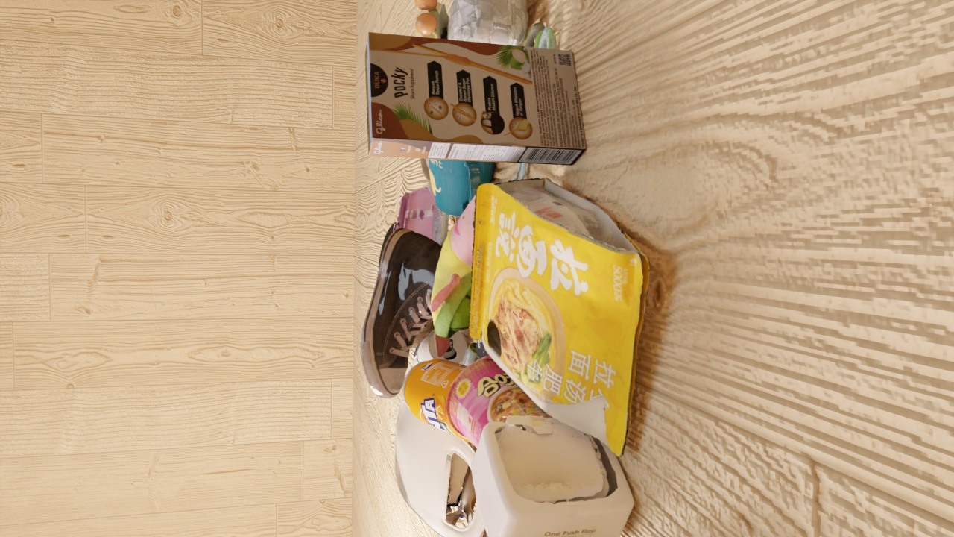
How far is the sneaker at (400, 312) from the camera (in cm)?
93.0
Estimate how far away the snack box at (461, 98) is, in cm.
60.1
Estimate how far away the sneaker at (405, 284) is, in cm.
118.6
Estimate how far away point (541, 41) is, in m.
0.709
